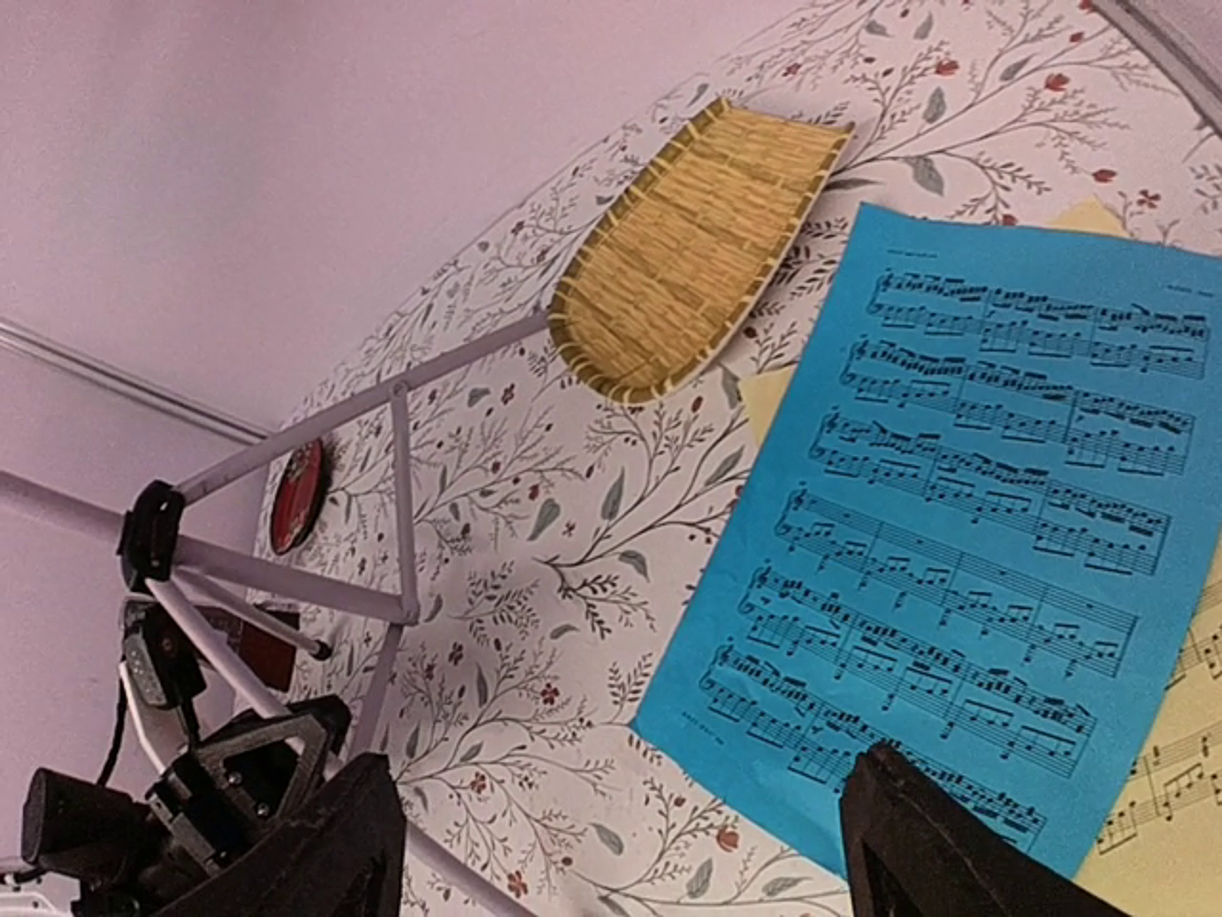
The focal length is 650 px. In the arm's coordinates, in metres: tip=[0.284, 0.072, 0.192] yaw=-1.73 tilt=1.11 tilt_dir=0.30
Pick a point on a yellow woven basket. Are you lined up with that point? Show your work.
Yellow woven basket: pixel (676, 262)
Spot straight below the gripper: (933, 751)
Offset right in the picture ≈ -0.097 m
Offset up in the picture ≈ 0.302 m
Picture right, in the arm's axes = (cos(yaw), sin(yaw)) = (cos(-1.73), sin(-1.73)) = (-0.159, -0.987)
Picture up, in the arm's axes = (-sin(yaw), cos(yaw)) = (0.987, -0.159)
Move = offset right · picture right + offset up · picture up = -0.097 · (-0.159, -0.987) + 0.302 · (0.987, -0.159) = (0.313, 0.048) m
Target = tip + move = (0.284, 0.072) + (0.313, 0.048) = (0.597, 0.120) m
Length of the move = √(0.313² + 0.048²) = 0.317 m
Lined up (within 0.02 m)? 0.317 ≥ 0.02, so no
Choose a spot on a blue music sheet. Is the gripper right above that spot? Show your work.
Blue music sheet: pixel (961, 562)
Spot straight below the gripper: (933, 751)
Offset right in the picture ≈ 0.023 m
Offset up in the picture ≈ 0.073 m
Picture right, in the arm's axes = (cos(yaw), sin(yaw)) = (cos(-1.73), sin(-1.73)) = (-0.159, -0.987)
Picture up, in the arm's axes = (-sin(yaw), cos(yaw)) = (0.987, -0.159)
Move = offset right · picture right + offset up · picture up = 0.023 · (-0.159, -0.987) + 0.073 · (0.987, -0.159) = (0.068, -0.034) m
Target = tip + move = (0.284, 0.072) + (0.068, -0.034) = (0.352, 0.038) m
Length of the move = √(0.068² + (-0.034)²) = 0.076 m
Lined up (within 0.02 m)? 0.076 ≥ 0.02, so no
